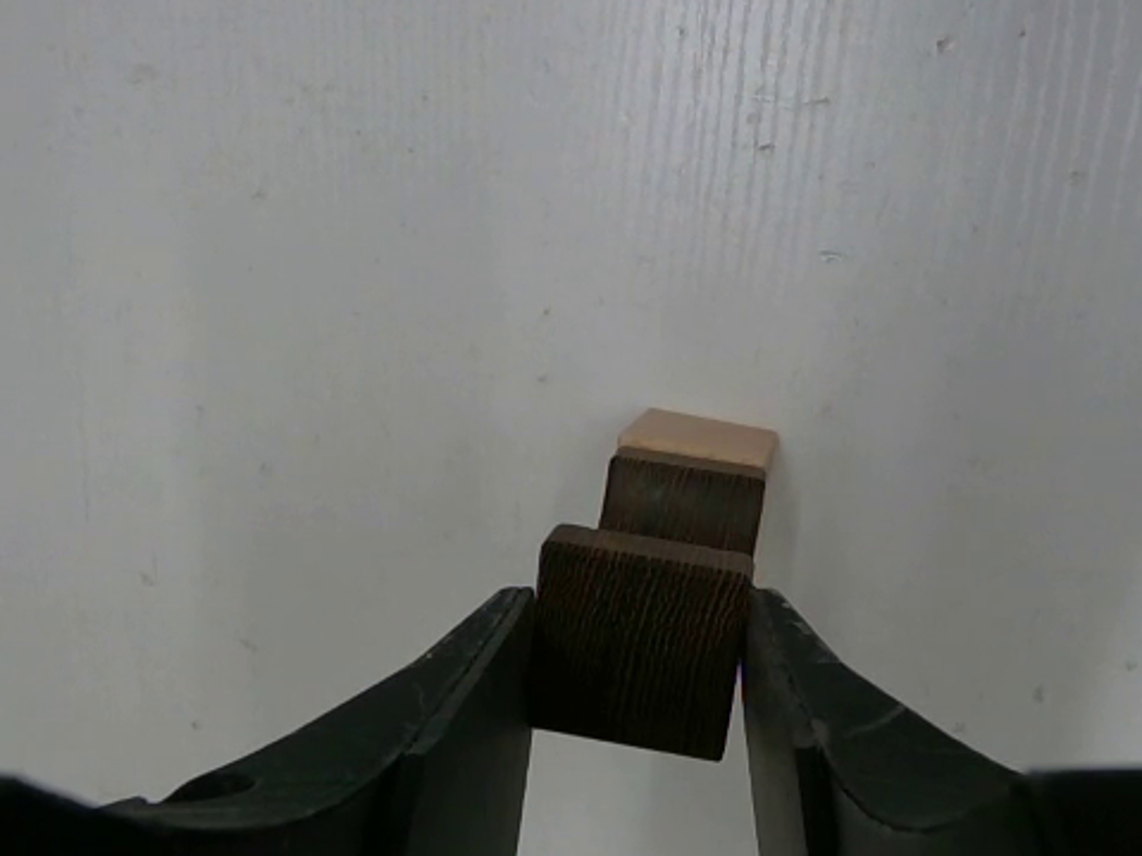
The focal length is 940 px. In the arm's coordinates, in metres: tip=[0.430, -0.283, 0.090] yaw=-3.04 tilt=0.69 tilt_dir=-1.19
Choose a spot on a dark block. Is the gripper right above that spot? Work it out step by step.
Dark block: pixel (642, 613)
Going straight down, the gripper lands at: (635, 608)
Gap right in the picture ≈ 0.004 m
Gap up in the picture ≈ 0.005 m
Picture right, in the arm's axes = (cos(yaw), sin(yaw)) = (cos(-3.04), sin(-3.04)) = (-0.995, -0.101)
Picture up, in the arm's axes = (-sin(yaw), cos(yaw)) = (0.101, -0.995)
Move = gap right · picture right + gap up · picture up = 0.004 · (-0.995, -0.101) + 0.005 · (0.101, -0.995) = (-0.003, -0.005) m
New position = tip + move = (0.430, -0.283) + (-0.003, -0.005) = (0.427, -0.288) m
Length of the move = √((-0.003)² + (-0.005)²) = 0.006 m
Lined up (within 0.02 m)? 0.006 < 0.02, so yes
